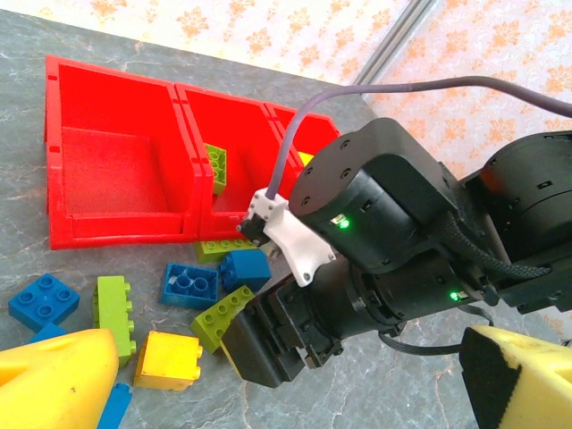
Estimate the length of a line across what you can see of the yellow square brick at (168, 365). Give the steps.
Real size ~ 4.0 cm
Opposite edges: (165, 388), (173, 334)
Size in pixels = sqrt((173 - 165)**2 + (388 - 334)**2) = 55 px
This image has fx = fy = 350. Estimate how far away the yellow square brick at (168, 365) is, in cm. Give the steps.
Distance = focal length * real size / size in pixels = 350 * 4.0 / 55 = 25.5 cm
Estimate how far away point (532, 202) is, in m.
0.167
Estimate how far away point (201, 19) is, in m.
0.609
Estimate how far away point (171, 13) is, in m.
0.579
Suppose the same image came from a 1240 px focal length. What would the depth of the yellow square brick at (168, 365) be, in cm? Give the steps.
Distance = focal length * real size / size in pixels = 1240 * 4.0 / 55 = 90.2 cm
